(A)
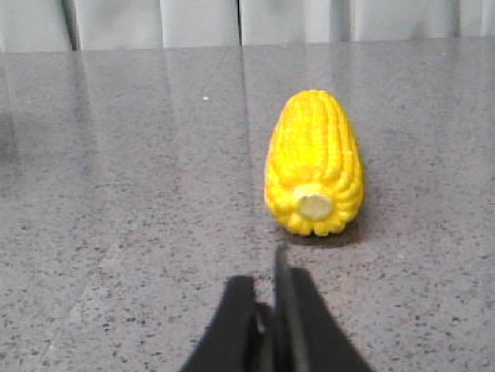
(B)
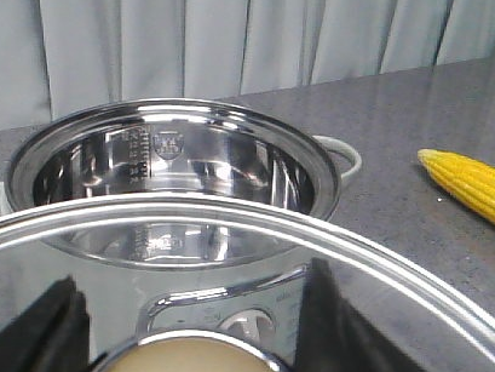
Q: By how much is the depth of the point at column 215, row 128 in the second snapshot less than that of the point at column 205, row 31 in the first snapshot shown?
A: 256 millimeters
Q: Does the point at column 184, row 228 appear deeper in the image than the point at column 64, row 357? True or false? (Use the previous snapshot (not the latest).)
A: true
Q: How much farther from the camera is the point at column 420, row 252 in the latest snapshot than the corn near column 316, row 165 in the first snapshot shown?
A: 247 millimeters
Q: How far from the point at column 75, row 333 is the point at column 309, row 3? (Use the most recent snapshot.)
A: about 842 millimeters
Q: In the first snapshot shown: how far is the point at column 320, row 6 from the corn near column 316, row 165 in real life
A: about 457 millimeters
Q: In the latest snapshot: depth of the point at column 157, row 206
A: about 196 millimeters
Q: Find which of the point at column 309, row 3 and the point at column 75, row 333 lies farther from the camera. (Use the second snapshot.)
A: the point at column 309, row 3
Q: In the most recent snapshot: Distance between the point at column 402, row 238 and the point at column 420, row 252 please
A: about 25 millimeters
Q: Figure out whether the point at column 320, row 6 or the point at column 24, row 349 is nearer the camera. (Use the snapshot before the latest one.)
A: the point at column 24, row 349
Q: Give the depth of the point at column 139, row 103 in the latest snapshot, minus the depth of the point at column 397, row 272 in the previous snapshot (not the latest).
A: 191 millimeters
